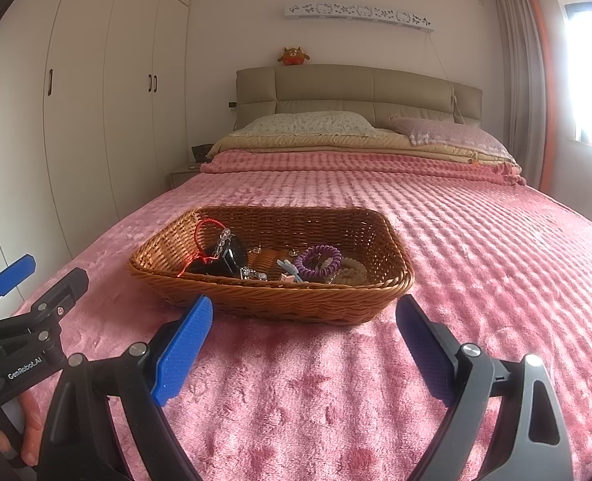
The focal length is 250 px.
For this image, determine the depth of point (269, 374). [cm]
18.4 cm

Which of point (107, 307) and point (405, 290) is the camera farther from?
Point (107, 307)

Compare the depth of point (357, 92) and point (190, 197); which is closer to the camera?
Point (190, 197)

